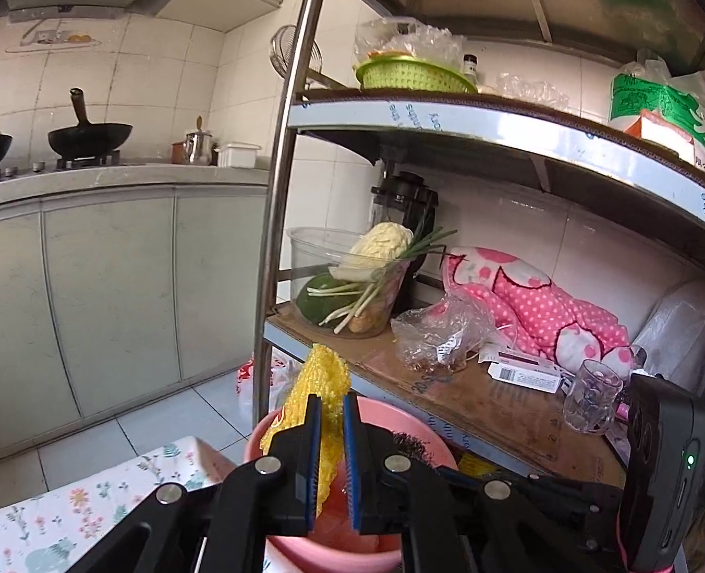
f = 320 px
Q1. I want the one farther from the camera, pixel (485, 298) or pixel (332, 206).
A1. pixel (332, 206)

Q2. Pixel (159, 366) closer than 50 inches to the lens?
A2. yes

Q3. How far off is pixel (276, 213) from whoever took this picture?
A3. roughly 21.3 inches

